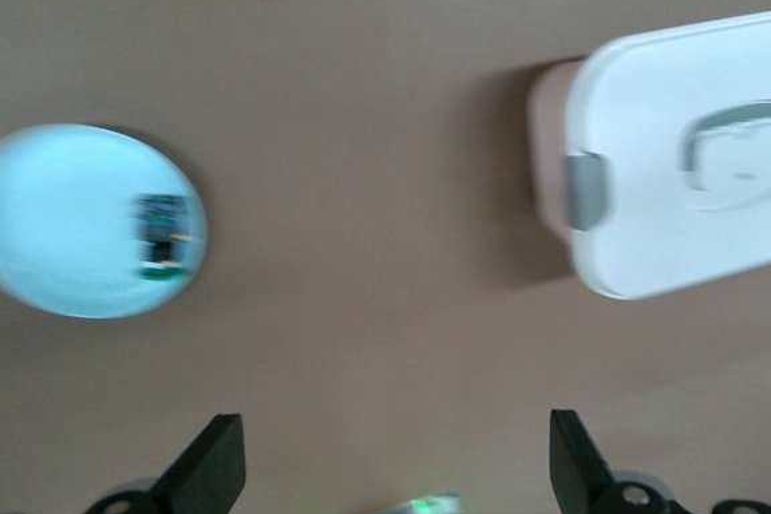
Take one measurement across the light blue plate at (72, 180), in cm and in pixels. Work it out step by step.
True size ≈ 18.3 cm
Edge pixels: (103, 129), (103, 317)
Apparent size = 317 − 129 = 188 px
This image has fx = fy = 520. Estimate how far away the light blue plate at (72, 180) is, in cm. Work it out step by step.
Distance from the camera = focal length × true size ÷ apparent size = 520 × 18.3 ÷ 188 = 50.6 cm
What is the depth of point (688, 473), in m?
0.80
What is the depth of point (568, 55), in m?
0.56
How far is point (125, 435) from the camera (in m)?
0.56
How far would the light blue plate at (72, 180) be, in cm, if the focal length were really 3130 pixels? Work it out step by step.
Distance from the camera = focal length × true size ÷ apparent size = 3130 × 18.3 ÷ 188 = 304.7 cm
